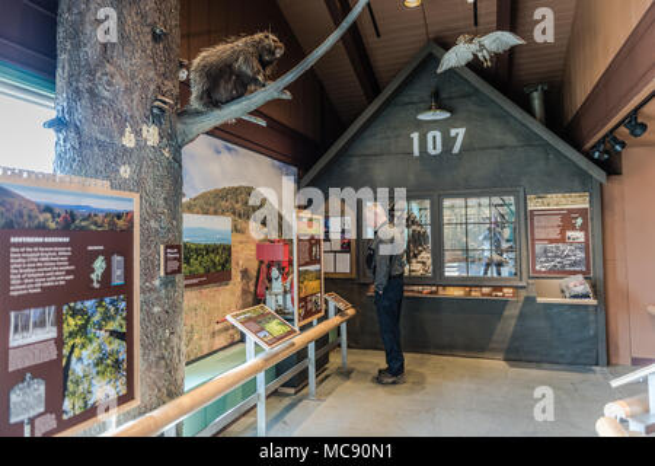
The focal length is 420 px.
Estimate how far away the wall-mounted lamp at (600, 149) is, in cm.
475.8
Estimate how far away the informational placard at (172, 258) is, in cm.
203.5
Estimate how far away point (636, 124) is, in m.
3.807
